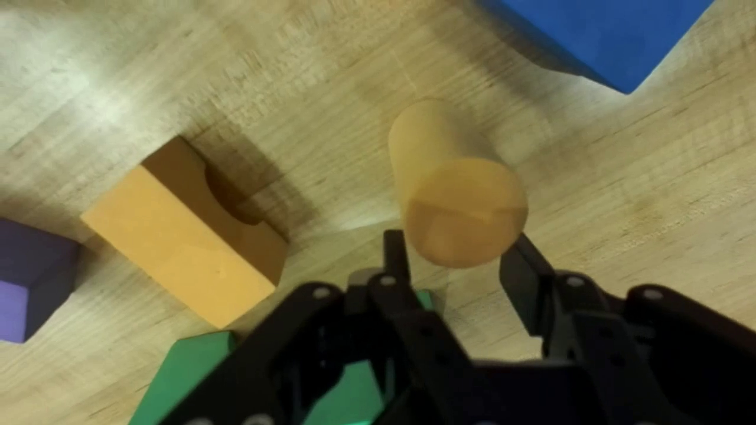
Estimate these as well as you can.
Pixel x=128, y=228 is 0.040 m above the tabletop.
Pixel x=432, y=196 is 0.076 m above the tabletop.
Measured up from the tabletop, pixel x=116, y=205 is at 0.040 m.
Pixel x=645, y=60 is 0.039 m above the tabletop.
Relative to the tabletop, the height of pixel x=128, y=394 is 0.000 m.
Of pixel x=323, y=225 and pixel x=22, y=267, pixel x=323, y=225 is lower.
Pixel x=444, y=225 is 0.076 m above the tabletop.
